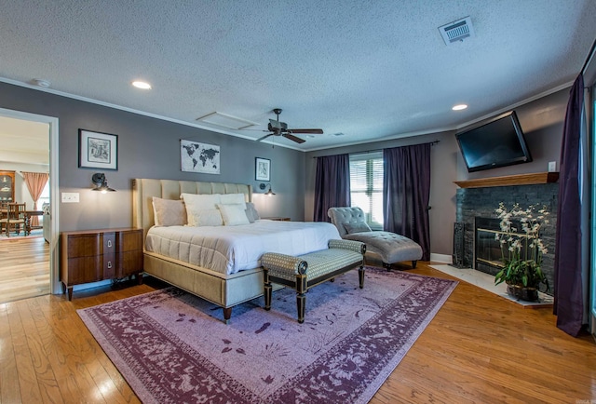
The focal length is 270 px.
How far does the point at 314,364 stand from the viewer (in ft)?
6.19

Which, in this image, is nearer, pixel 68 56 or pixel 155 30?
pixel 155 30

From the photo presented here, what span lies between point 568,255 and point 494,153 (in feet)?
6.32

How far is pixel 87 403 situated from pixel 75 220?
279 cm

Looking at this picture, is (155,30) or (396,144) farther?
(396,144)

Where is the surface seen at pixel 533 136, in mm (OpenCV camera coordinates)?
(3135, -875, 3561)

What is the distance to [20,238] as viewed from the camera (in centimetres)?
748

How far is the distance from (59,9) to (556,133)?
5.04 m

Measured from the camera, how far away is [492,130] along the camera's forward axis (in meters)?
3.76

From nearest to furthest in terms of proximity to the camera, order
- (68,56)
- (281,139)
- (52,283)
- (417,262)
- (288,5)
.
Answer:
(288,5) < (68,56) < (52,283) < (417,262) < (281,139)

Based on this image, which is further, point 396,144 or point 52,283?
point 396,144

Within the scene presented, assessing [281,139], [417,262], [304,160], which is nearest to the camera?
[417,262]

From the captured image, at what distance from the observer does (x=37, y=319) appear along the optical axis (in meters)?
2.58

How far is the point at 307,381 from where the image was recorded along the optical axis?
1.71m

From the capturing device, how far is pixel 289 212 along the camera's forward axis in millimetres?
6770

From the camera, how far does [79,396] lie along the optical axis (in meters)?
1.58

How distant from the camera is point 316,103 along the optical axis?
3.68 m

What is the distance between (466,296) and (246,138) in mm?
4644

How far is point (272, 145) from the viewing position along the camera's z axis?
6.23m

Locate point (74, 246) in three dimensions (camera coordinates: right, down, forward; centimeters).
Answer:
(-263, 52, 313)

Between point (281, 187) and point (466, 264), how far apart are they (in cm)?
408

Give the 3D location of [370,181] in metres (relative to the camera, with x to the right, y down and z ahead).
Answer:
(1.64, -0.48, 6.06)

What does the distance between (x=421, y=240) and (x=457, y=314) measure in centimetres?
258
